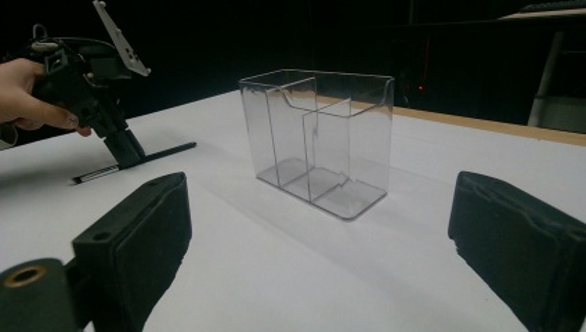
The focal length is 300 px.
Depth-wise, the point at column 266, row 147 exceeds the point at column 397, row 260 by 8.6 centimetres.
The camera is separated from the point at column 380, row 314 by 16.4 centimetres.
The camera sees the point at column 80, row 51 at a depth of 33.1 centimetres.
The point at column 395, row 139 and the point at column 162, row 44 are 78.1 centimetres apart.
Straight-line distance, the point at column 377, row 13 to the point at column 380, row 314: 175.2 centimetres.
